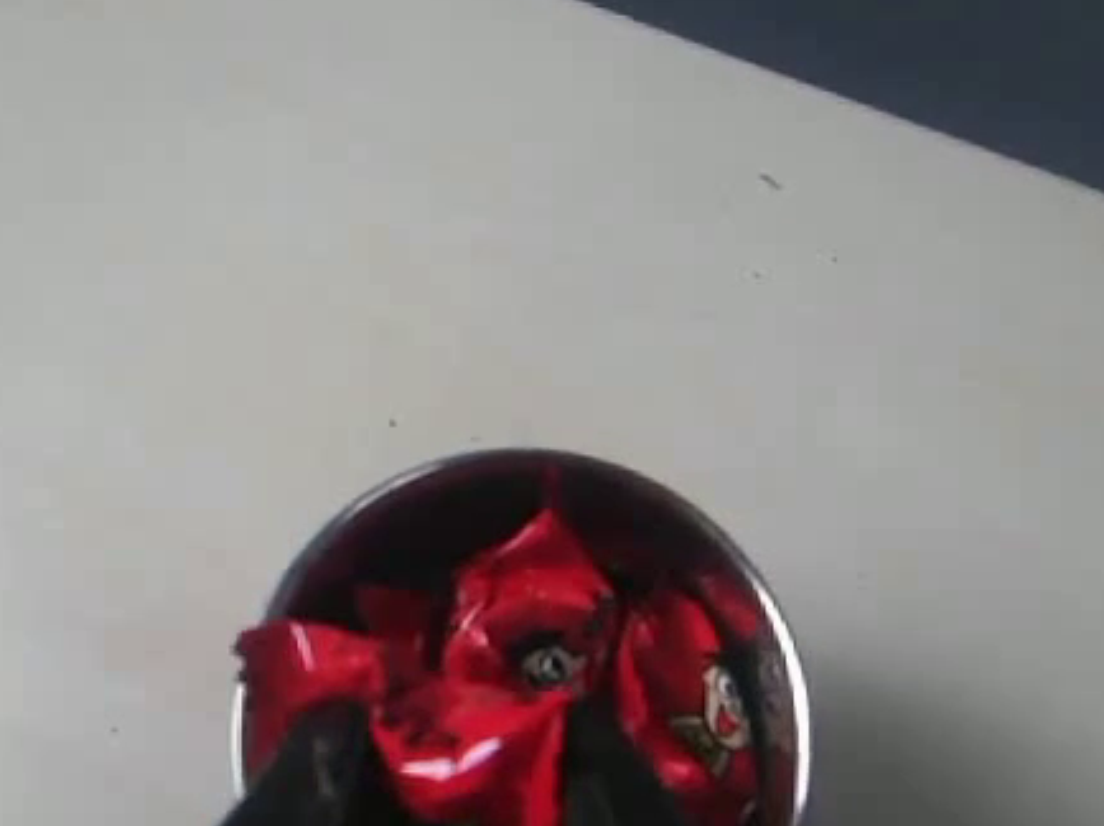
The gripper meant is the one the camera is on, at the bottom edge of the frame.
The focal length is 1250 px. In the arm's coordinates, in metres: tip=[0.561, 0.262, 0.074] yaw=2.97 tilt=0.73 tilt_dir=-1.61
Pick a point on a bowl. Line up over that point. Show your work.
Bowl: at (428, 519)
Going straight down, the gripper lands at: (460, 784)
Error right in the picture ≈ -0.006 m
Error up in the picture ≈ 0.034 m
Picture right, in the arm's axes = (cos(yaw), sin(yaw)) = (cos(2.97), sin(2.97)) = (-0.985, 0.171)
Picture up, in the arm's axes = (-sin(yaw), cos(yaw)) = (-0.171, -0.985)
Move = error right × picture right + error up × picture up = -0.006 × (-0.985, 0.171) + 0.034 × (-0.171, -0.985) = (0.000, -0.035) m
New position = tip + move = (0.561, 0.262) + (0.000, -0.035) = (0.561, 0.227) m
Distance to move = √(0.000² + (-0.035)²) = 0.035 m
Lined up before moving (within 0.02 m)? 0.035 ≥ 0.02, so no
